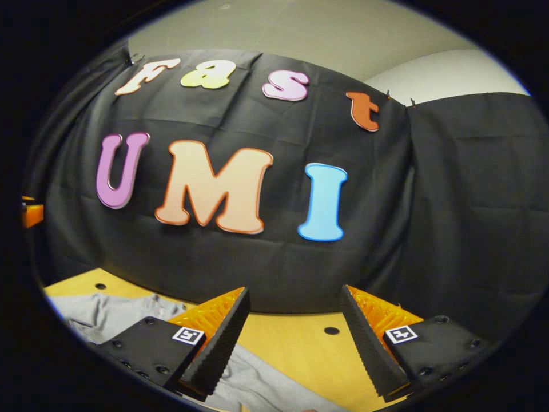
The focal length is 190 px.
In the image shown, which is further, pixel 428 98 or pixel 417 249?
pixel 428 98

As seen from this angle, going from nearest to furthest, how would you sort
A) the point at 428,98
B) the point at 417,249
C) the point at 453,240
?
the point at 453,240 → the point at 417,249 → the point at 428,98

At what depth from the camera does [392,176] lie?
2.296 feet

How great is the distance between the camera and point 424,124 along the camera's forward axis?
2.302 feet

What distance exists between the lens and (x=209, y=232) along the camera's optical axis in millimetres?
564

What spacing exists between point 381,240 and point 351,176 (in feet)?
1.058

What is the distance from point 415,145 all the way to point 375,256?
739 millimetres

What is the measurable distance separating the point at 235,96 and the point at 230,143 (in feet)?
0.852

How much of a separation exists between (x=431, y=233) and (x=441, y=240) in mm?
63

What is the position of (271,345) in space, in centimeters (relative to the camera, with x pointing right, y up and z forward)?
(-2.7, -44.6, 37.8)

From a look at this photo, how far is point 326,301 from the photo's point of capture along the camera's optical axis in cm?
57.7

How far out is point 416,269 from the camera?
22.22 inches

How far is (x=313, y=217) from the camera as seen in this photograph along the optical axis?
0.612 metres

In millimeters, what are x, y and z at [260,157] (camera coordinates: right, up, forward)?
(-51, 189, 608)

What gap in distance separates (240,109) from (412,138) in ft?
3.085

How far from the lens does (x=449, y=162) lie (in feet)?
1.763

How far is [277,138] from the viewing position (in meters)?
0.631

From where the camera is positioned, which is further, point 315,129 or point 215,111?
point 315,129

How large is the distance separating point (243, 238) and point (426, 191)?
82.4cm

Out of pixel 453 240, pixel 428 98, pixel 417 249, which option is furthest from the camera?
pixel 428 98

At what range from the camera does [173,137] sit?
544 mm

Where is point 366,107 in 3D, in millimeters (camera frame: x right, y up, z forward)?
(461, 597, 749)
